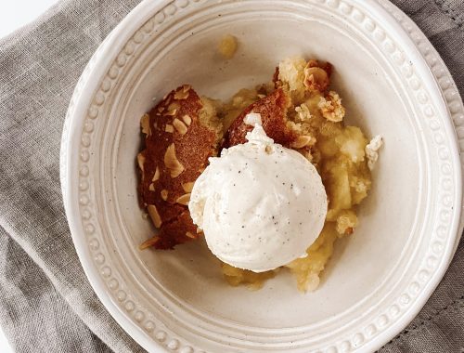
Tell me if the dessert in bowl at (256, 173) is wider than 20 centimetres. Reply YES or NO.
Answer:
NO
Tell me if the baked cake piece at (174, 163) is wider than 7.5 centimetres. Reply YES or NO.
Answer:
NO
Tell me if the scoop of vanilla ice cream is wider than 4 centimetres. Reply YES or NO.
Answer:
YES
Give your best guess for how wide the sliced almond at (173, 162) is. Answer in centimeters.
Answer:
roughly 0.6 centimetres
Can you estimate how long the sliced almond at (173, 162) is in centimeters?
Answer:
roughly 1.4 centimetres
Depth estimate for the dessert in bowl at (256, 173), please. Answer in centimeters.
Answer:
roughly 41.2 centimetres
